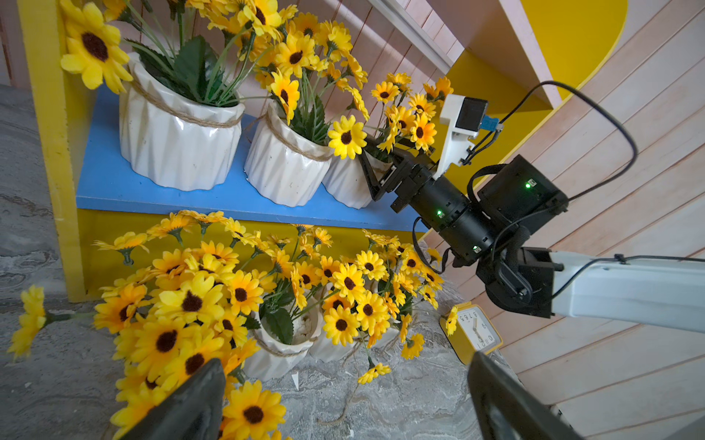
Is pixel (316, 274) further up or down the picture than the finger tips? up
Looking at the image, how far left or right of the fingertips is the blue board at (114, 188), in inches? 7.2 inches left
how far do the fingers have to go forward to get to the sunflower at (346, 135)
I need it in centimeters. about 18.8 centimeters
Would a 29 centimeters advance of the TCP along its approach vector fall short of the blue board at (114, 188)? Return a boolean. false
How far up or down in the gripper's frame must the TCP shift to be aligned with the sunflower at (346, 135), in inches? 2.1 inches up
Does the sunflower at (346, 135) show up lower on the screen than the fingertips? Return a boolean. false
